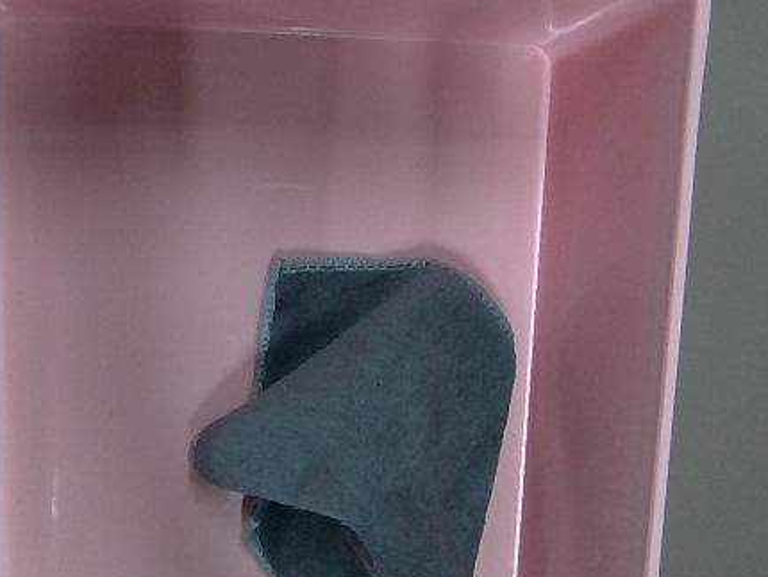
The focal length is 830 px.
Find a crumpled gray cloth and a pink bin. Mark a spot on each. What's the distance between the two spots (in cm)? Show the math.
Crumpled gray cloth: at (383, 467), depth ≈ 29.7 cm
Pink bin: at (615, 306), depth ≈ 28.8 cm
Gap across the image ≈ 9.9 cm
Depth gap = 29.7 − 28.8 = 0.9 cm
Straight-line distance = √(gap across the image² + depth gap²) = √(9.9² + 0.9²) = 9.9 cm
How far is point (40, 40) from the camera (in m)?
0.319
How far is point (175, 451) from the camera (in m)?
0.344
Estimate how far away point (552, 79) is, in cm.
33.9
